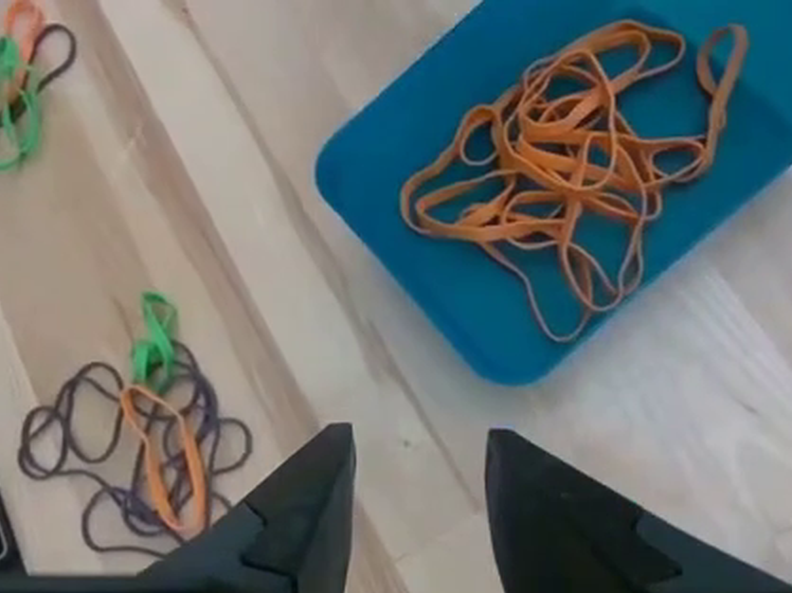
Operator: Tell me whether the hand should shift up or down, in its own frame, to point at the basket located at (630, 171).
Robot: up
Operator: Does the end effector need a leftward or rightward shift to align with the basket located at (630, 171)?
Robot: right
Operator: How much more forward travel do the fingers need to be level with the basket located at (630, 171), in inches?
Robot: roughly 6.8 inches
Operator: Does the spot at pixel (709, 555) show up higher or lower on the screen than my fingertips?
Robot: lower
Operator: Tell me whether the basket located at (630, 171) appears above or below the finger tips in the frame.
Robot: above
